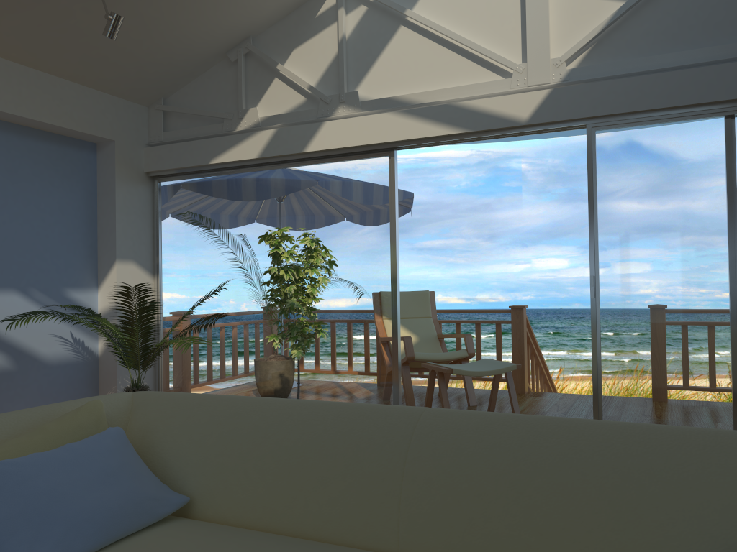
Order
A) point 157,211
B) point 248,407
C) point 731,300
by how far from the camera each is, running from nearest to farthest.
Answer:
1. point 248,407
2. point 731,300
3. point 157,211

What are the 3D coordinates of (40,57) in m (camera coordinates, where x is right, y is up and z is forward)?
(-2.20, 1.47, 4.28)

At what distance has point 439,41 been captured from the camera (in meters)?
4.28

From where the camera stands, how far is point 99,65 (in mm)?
4584

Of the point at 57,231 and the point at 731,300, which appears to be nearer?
the point at 731,300

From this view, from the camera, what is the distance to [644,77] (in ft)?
12.0

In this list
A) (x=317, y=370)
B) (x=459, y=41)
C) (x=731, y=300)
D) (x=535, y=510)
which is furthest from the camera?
(x=317, y=370)

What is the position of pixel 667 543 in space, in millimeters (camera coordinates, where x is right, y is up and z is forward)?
(647, -578, 1380)

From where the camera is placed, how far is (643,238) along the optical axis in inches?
146

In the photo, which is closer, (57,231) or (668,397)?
(668,397)

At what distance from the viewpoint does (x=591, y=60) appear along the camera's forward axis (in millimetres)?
3868

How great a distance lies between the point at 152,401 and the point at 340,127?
2.78 m

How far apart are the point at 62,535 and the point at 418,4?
3.91 metres

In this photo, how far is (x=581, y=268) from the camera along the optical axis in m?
10.1

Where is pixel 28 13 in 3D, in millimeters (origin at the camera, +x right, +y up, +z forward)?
(-2065, 1597, 3875)

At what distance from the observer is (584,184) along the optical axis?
10146 mm

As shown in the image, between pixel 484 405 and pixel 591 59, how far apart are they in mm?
2876

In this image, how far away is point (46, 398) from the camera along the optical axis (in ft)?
15.2

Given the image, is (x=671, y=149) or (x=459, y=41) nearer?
(x=671, y=149)

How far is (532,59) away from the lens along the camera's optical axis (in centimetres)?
396

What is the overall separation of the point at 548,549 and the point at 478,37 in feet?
11.4

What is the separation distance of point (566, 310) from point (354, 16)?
6.96 meters

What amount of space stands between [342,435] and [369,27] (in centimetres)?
349
